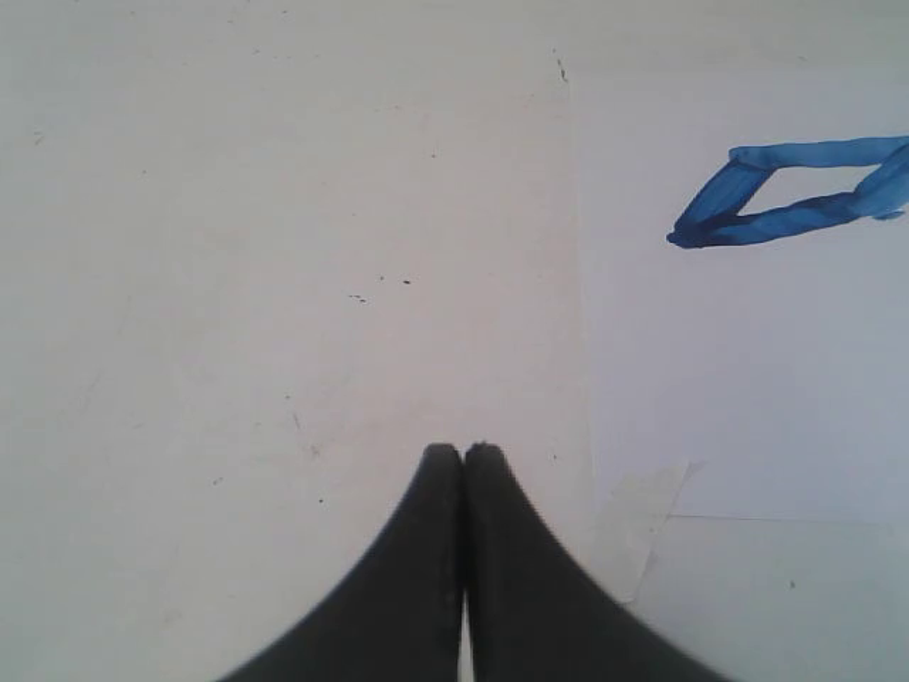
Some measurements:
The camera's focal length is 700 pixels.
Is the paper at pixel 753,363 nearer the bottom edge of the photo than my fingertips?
No
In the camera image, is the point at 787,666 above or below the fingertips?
Below
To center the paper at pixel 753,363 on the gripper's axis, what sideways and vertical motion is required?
Right: 11.9 cm; down: 4.8 cm
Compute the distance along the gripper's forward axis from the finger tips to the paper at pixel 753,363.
15.7 cm
